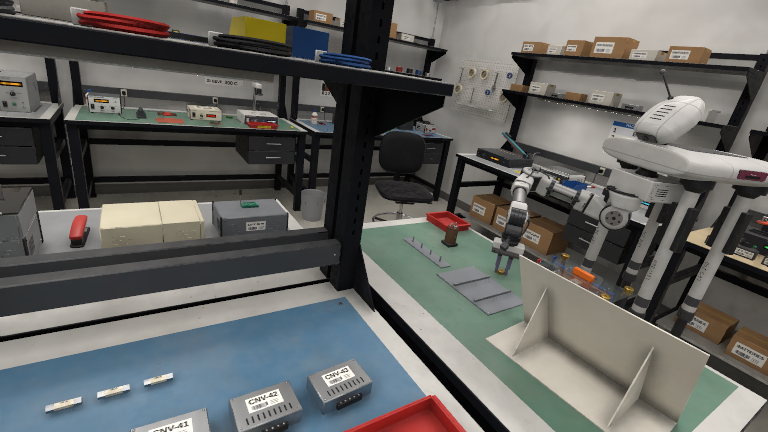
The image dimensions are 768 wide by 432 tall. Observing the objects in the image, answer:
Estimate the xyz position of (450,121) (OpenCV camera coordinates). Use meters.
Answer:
(0.861, -1.224, 4.900)

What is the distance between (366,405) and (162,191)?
387.2 centimetres

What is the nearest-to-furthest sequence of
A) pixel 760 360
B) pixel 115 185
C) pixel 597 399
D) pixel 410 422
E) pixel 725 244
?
pixel 410 422, pixel 597 399, pixel 725 244, pixel 760 360, pixel 115 185

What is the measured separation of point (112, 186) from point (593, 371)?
4.186 metres

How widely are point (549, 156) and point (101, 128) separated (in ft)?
12.542

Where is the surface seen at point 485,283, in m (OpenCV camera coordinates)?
(0.367, 0.244, 1.368)

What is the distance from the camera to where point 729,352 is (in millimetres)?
2297

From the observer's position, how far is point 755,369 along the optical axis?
2.205 metres

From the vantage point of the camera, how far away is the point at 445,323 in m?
1.118

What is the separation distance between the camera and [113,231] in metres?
1.114

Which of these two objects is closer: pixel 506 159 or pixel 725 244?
pixel 725 244

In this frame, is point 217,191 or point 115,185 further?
point 217,191

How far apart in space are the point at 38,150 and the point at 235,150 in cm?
165.4

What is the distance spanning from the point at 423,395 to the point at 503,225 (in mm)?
3021

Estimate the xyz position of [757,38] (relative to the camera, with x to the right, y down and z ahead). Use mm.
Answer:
(2432, -1156, 2464)

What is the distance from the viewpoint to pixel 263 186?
444.1 cm

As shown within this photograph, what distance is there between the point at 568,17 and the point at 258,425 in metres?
4.069

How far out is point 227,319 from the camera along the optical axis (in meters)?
0.993

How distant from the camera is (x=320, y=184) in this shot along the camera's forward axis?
15.842ft

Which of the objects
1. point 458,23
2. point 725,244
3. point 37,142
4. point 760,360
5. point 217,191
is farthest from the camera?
point 458,23

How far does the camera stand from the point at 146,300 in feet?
3.330

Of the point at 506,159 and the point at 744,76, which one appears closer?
the point at 744,76

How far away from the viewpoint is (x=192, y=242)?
1.008m
